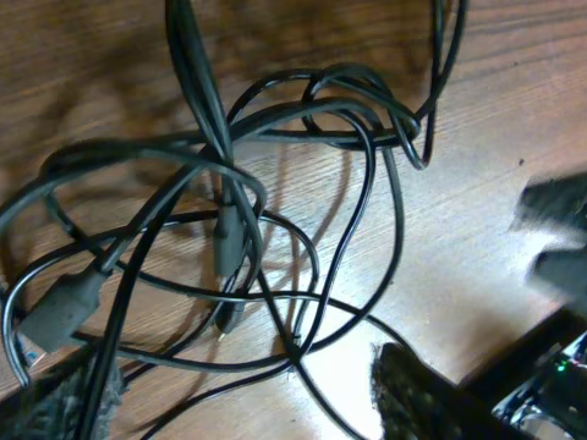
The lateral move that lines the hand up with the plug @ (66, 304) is 6.0 cm left.
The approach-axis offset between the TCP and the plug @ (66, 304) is 3.2 cm.
